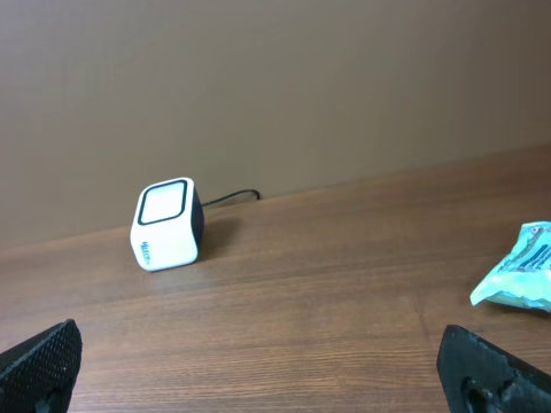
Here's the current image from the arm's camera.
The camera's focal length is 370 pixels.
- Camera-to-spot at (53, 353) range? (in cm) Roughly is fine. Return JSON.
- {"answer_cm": 8}
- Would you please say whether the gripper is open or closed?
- It is open.
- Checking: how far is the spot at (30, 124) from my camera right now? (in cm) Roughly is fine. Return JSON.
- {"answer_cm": 61}
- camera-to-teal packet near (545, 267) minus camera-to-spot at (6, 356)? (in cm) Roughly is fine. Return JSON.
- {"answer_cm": 24}
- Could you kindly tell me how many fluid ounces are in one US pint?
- 16 US fluid ounces.
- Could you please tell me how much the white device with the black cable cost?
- Sorry, I can't tell from a photo.
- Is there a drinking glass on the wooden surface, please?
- No, there is no drinking glass on the wooden surface.
